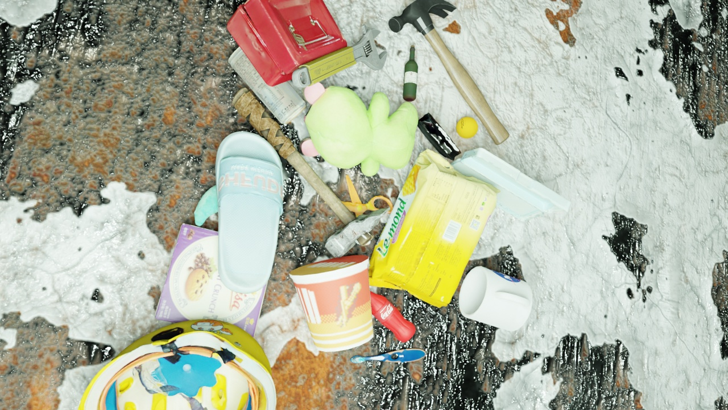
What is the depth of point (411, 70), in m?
0.944
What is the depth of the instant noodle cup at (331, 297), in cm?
81.2
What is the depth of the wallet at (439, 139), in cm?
90.9
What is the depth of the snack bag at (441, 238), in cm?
87.6
